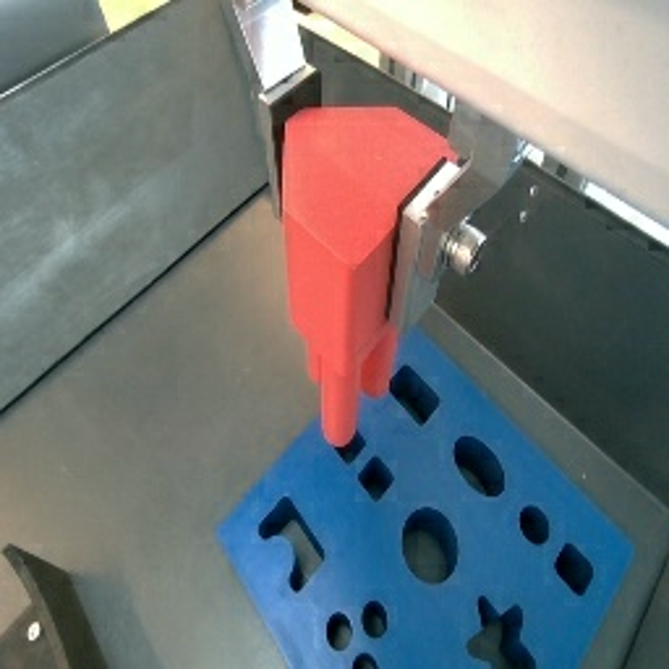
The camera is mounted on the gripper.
From where this photo was taken, how far away is the point at <37, 442> in millimeters?
Answer:
The depth is 426 millimeters.
What distance separates the point at <212, 406> from the camera in millimeters?
Answer:
The point at <212, 406> sits about 432 millimeters away.
distance from camera to the point at <416, 414> in millimeters?
Answer:
411 millimeters from the camera.
Looking at this photo, what's the depth of the point at <584, 111> in millimeters?
Answer:
It's about 60 millimeters away.
Which is more close to camera, the point at <408, 218> or the point at <487, 599>?
Answer:
Closer: the point at <408, 218>
Checking: how far is the point at <37, 113> from my camera right now in millimeters?
Answer:
The depth is 445 millimeters.
Compute the norm of the vector from the point at <487, 599> to the point at <584, 111>. In millimeters, please.
Answer:
The distance is about 300 millimeters.
What distance is there between the point at <212, 406> and the point at <416, 414> in millimeters?
Answer:
The distance is about 213 millimeters.
